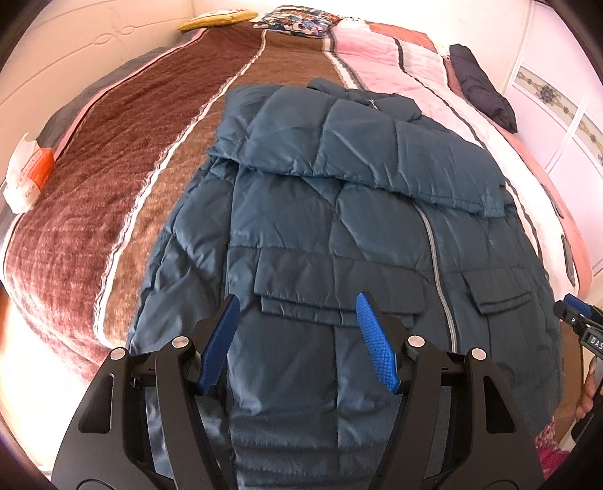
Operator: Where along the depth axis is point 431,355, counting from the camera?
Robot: 2.5 in
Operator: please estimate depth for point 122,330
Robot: 6.5 in
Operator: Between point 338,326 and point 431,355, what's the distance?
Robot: 3.6 in
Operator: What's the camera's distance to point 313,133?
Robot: 9.1 in
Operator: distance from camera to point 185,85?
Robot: 17.0 in
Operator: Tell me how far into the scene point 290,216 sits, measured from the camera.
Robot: 7.8 in
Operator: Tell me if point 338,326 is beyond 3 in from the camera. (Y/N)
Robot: Y
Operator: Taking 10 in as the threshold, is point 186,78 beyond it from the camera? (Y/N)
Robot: Y
